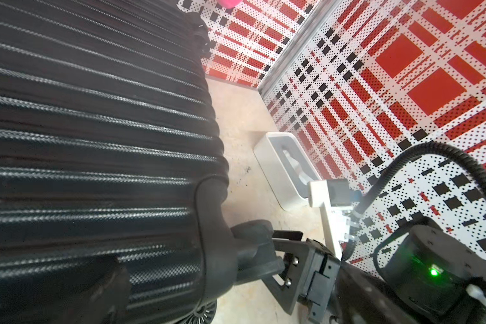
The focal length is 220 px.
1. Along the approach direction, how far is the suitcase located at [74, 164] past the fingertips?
approx. 1.3 inches
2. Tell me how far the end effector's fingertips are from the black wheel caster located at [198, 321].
approx. 10.5 inches
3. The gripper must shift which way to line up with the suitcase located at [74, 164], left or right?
left
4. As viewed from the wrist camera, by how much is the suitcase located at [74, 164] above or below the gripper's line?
1.4 inches up
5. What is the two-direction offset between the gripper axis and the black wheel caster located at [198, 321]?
1.7 inches left, 9.4 inches down
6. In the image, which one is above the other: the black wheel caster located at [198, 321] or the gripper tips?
the gripper tips
